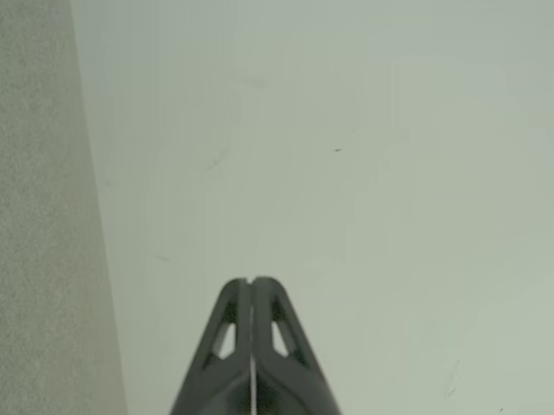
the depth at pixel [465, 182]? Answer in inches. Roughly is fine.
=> 28 in
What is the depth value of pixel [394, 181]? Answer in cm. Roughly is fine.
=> 71 cm
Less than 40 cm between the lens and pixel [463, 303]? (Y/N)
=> N
